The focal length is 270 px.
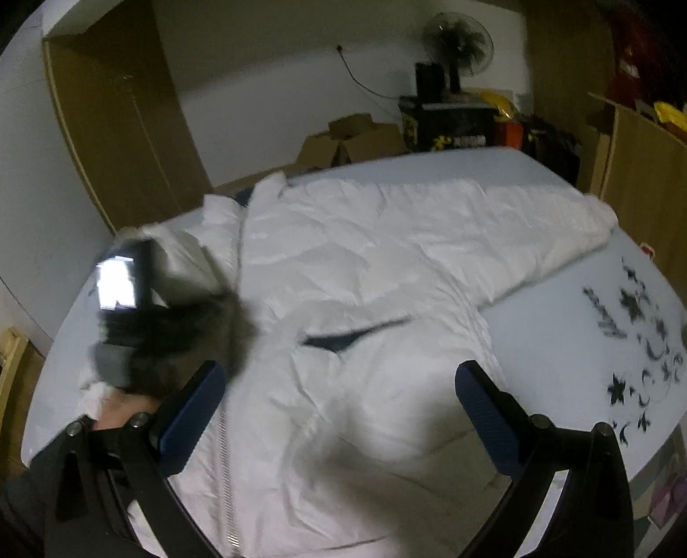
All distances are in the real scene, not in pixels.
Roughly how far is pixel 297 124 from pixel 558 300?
5.666 feet

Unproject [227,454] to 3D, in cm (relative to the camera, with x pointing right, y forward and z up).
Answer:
(-10.5, 19.0, -15.8)

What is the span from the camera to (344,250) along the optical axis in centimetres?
37.3

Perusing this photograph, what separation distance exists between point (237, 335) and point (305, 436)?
0.515 ft

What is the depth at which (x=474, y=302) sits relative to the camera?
276 mm

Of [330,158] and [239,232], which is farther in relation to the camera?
[330,158]

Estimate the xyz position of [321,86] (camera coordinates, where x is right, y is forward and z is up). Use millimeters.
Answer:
(-133, 1378, 1200)

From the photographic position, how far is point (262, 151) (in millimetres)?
1625

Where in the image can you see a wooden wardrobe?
(116,124)

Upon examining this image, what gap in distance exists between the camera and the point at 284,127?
1.54 m

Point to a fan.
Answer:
[458, 40]

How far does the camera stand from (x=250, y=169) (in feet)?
5.57

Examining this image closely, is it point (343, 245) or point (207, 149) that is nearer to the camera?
point (343, 245)

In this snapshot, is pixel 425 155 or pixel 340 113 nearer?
pixel 425 155

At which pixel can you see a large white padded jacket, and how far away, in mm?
[365,266], 343 mm

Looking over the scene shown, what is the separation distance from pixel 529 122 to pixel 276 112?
5.646ft

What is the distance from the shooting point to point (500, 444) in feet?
0.21

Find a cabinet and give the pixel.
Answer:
(653,169)

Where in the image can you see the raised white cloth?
[183,262]

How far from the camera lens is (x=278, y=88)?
4.426 feet

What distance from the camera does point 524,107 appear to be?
1.46 meters

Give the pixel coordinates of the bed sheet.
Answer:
(609, 328)

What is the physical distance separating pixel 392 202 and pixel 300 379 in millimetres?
318
